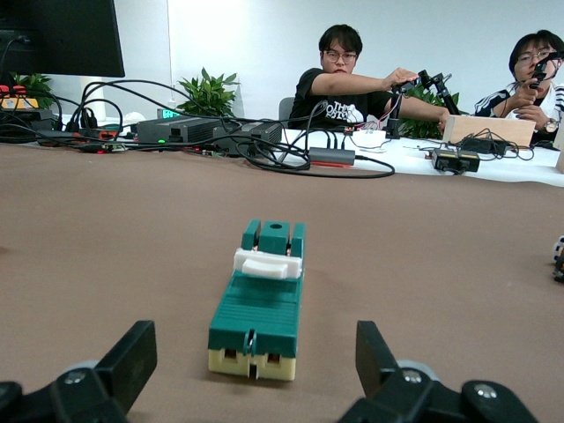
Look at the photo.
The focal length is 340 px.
How far should the jaws open to grab the switch? 43 millimeters.
What's the depth to the switch? 182 millimeters.
